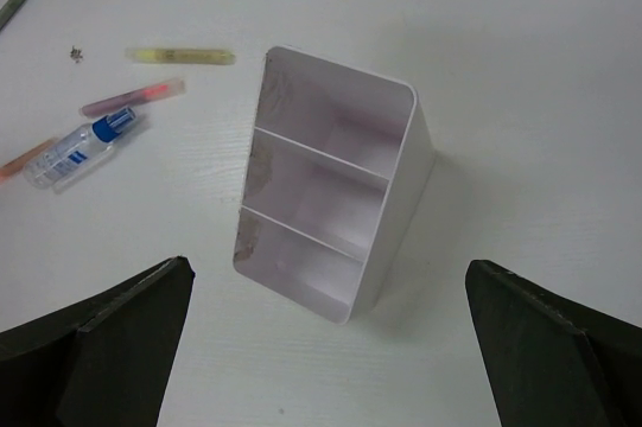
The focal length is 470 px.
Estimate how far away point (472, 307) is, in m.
0.142
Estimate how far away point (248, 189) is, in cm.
30.7
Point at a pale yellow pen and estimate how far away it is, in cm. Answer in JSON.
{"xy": [138, 55], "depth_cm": 46.9}
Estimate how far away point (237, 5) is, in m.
0.438
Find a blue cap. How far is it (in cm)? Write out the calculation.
Pixel: (112, 126)
Edges: (96, 136), (134, 113)
Size in the image = √((134 - 96)² + (136 - 113)²) = 44 px
Physical size ≈ 4.3 cm
Distance = focal length × physical size / size in the image = 470 × 4.3 / 44 = 45.9 cm
